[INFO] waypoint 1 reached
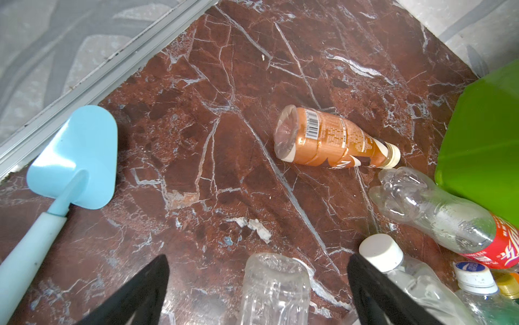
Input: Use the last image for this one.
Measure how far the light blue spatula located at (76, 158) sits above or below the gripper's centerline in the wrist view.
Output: 12 millimeters up
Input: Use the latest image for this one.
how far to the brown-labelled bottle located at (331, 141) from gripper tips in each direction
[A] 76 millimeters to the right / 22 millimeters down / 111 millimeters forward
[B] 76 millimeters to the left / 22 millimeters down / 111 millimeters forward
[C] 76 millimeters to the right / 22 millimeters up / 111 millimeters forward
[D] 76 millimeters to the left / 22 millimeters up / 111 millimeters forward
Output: [C]
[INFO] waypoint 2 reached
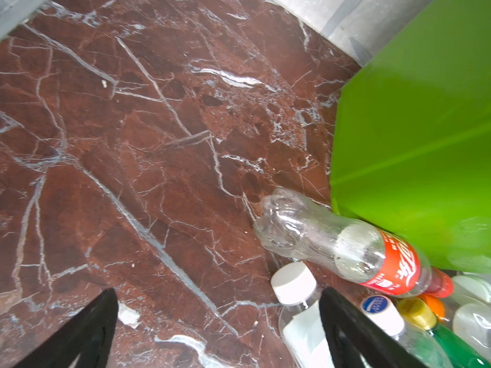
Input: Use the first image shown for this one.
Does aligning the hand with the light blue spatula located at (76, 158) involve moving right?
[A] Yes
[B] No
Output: [B]
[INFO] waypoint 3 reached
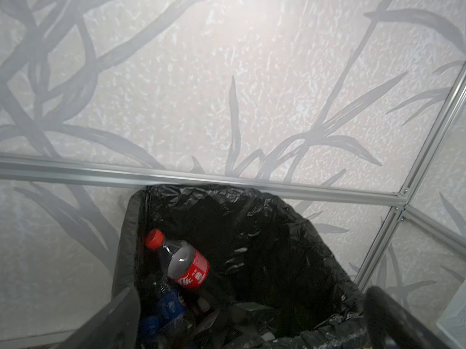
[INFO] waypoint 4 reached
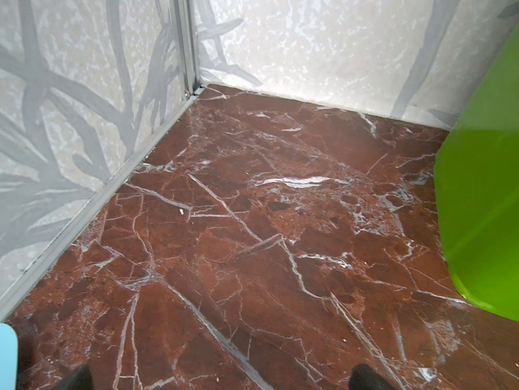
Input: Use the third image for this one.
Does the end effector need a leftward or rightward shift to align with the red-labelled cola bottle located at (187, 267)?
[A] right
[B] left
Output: [B]
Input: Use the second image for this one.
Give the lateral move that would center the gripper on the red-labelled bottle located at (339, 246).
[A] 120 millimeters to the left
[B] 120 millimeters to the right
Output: [B]
